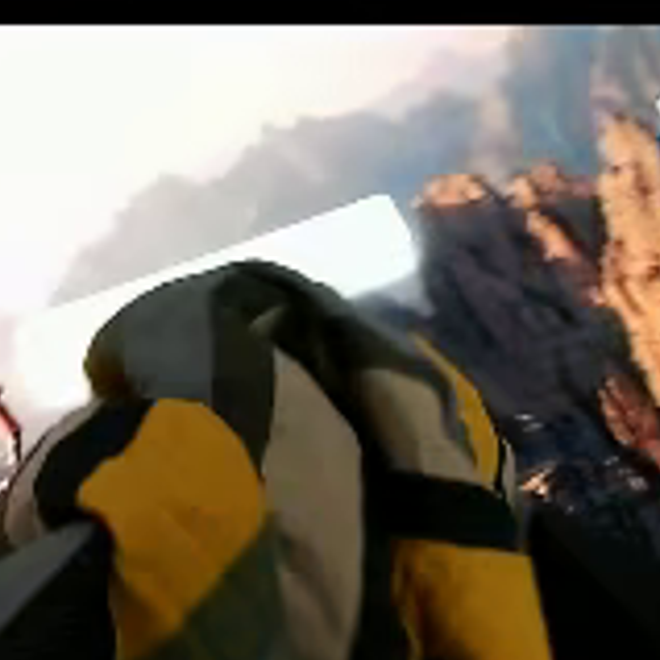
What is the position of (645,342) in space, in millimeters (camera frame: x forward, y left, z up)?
(543, -169, -7)

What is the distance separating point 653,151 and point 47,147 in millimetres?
347

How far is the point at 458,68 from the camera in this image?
61.9cm

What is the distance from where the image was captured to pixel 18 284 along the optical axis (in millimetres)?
505

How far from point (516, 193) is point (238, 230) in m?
0.162

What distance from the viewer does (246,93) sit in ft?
1.918

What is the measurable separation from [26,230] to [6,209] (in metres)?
0.016

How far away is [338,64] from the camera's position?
0.606m

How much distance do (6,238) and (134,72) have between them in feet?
0.419

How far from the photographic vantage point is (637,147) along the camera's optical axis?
1.962 feet

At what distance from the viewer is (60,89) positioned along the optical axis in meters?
0.556

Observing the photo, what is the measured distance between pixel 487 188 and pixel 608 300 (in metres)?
0.093

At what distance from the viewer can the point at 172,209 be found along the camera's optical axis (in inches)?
21.38

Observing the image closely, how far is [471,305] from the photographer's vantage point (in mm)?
541

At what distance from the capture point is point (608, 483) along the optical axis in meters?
0.505

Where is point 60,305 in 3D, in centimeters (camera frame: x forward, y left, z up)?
(50.5, 13.7, 1.3)

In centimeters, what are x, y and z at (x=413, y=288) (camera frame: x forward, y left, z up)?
(54.0, -4.5, 2.2)

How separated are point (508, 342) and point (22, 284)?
0.255 meters
